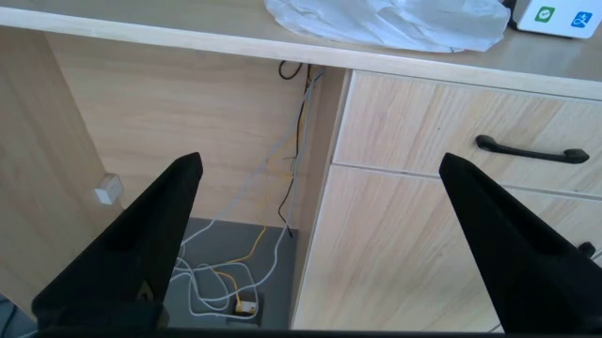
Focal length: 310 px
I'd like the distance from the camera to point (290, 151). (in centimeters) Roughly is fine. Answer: 101
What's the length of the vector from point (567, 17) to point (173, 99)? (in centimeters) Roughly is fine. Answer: 89
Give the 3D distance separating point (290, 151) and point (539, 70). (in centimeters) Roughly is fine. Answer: 75
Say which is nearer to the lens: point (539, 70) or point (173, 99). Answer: point (539, 70)
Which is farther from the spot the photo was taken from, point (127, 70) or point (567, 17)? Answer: point (127, 70)
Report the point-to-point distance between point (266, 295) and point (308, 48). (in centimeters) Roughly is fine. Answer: 97
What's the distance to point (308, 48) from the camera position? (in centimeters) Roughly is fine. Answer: 30
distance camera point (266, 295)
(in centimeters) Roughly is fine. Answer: 110
